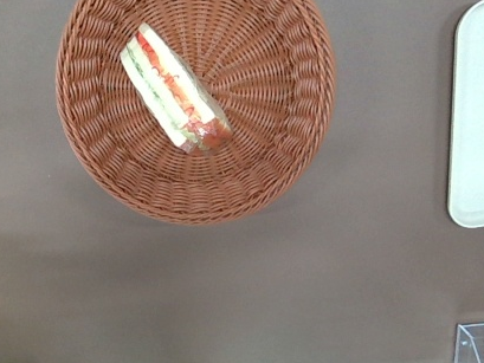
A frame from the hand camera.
What would you say the width of the sandwich at (175,94) is in m? Digits only.
=> 0.053
Distance from camera: which is greater, the sandwich at (175,94) or the round reddish-brown wicker basket at (269,140)?
=> round reddish-brown wicker basket
